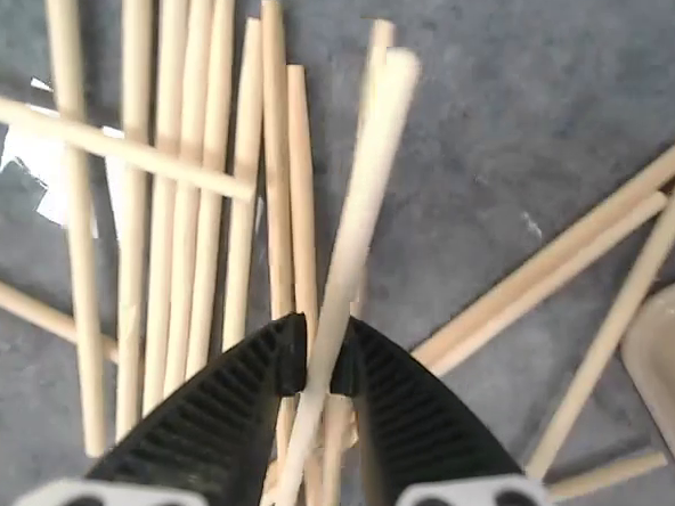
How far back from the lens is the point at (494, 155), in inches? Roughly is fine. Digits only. 5
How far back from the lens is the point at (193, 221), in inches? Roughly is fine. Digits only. 6
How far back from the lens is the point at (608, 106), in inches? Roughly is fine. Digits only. 5
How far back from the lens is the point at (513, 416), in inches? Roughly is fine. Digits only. 7
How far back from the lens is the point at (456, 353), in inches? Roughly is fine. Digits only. 6
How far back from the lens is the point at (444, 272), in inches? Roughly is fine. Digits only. 6
